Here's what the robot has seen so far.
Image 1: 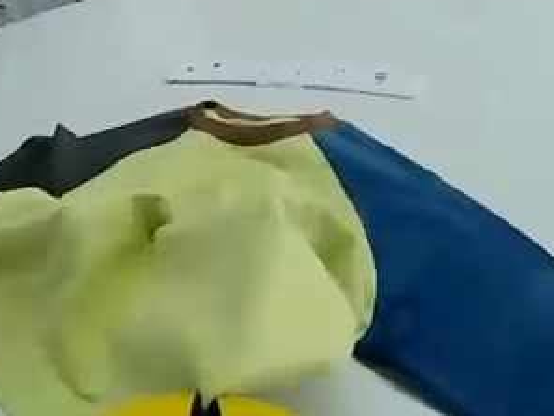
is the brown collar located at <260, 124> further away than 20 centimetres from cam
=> yes
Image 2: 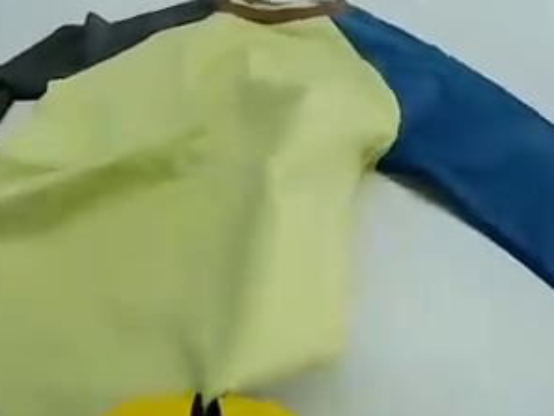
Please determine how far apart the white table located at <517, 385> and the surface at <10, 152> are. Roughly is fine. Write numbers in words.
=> thirty-five centimetres
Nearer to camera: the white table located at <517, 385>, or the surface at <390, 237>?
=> the white table located at <517, 385>
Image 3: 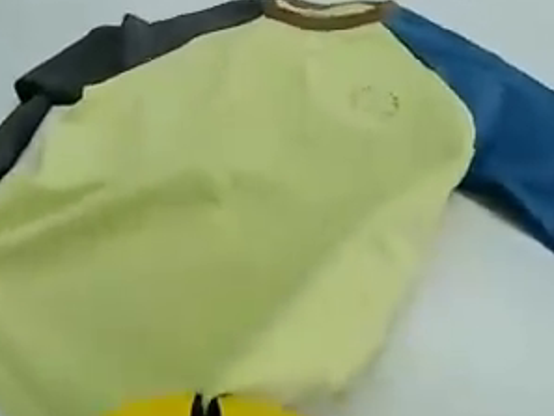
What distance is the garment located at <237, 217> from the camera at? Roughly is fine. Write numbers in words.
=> twenty-two centimetres
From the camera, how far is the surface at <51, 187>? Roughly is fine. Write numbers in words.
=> twenty-five centimetres
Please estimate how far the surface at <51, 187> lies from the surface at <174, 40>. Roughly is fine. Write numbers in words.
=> twenty centimetres
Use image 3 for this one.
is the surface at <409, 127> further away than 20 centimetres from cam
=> yes
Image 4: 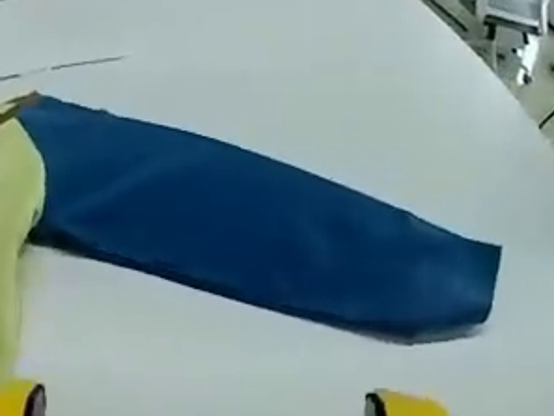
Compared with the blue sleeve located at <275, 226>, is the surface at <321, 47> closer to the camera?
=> no
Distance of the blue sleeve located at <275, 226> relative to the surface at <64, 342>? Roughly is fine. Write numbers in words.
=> fourteen centimetres
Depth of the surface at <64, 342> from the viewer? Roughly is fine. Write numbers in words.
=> eighteen centimetres
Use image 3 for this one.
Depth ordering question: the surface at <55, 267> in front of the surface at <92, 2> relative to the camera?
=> yes
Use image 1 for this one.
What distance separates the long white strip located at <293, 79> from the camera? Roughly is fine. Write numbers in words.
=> forty-two centimetres
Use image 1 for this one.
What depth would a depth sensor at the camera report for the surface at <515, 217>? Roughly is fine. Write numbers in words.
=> twenty-five centimetres
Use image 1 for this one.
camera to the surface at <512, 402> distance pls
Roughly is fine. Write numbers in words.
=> sixteen centimetres
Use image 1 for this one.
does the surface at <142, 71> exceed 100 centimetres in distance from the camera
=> no
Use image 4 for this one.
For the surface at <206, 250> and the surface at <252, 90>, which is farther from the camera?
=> the surface at <252, 90>
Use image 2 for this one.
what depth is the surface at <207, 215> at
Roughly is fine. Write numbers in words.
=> twenty centimetres
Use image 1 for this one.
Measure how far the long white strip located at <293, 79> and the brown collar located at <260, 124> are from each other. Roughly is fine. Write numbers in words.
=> ten centimetres
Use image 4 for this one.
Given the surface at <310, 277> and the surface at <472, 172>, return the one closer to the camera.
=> the surface at <310, 277>
